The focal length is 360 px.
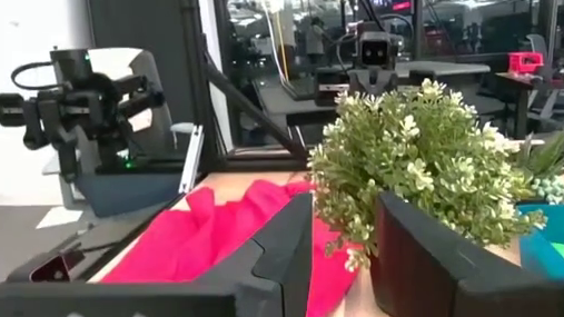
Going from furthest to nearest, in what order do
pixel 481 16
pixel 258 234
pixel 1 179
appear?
1. pixel 481 16
2. pixel 1 179
3. pixel 258 234

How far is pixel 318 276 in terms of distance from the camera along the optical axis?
1.320 ft

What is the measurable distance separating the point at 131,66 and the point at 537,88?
2486 mm

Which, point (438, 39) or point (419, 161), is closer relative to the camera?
point (419, 161)

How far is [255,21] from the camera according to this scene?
395.2 centimetres

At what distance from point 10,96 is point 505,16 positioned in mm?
4310

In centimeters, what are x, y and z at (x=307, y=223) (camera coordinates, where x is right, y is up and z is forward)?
(0.6, -1.5, 8.5)

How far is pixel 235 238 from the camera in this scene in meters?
0.485

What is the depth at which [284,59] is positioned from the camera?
394.8 cm

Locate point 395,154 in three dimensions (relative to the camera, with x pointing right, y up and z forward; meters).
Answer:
(0.086, 0.003, 0.266)

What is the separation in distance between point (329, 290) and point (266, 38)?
3891 millimetres

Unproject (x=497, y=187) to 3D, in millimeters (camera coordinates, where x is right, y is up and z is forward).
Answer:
(157, -21, 250)

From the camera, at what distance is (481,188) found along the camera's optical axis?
0.847 feet

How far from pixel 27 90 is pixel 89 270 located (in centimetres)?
42.4

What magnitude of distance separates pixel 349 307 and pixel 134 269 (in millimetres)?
272

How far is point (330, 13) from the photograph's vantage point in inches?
146.98

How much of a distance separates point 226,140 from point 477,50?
3806 mm

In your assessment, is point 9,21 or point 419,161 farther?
point 9,21

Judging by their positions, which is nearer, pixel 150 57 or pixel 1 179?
pixel 150 57

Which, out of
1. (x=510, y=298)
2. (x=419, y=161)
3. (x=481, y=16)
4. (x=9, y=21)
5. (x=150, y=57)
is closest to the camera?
(x=510, y=298)

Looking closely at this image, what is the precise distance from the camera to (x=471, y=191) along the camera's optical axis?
0.242 metres

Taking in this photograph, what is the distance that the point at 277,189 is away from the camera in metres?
0.600

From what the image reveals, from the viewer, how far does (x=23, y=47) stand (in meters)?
2.543
